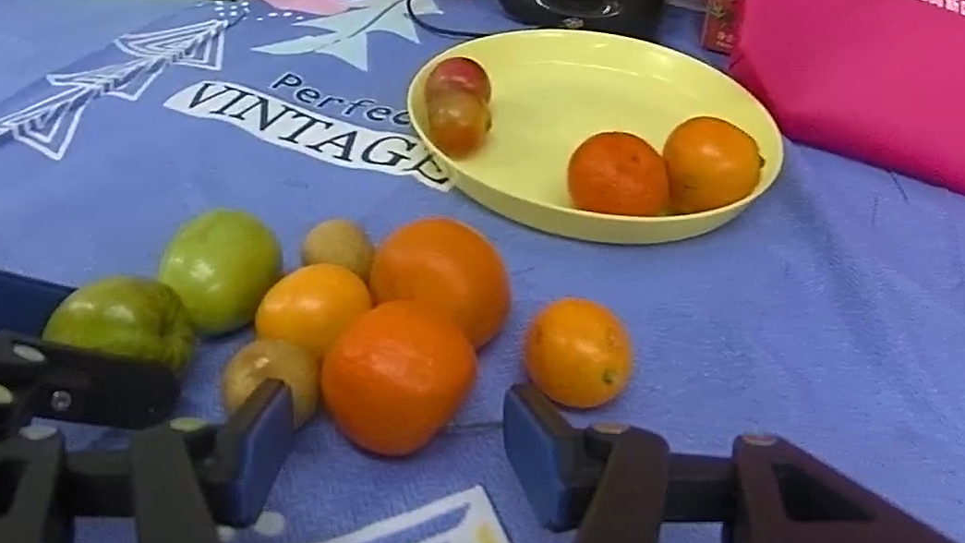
Tell me if the orange at column 399, row 371 is wider than 20 mm. Answer yes or no.
Yes.
The green fruit at column 122, row 318 and the yellow plate: which of them is farther from the lens?
yellow plate
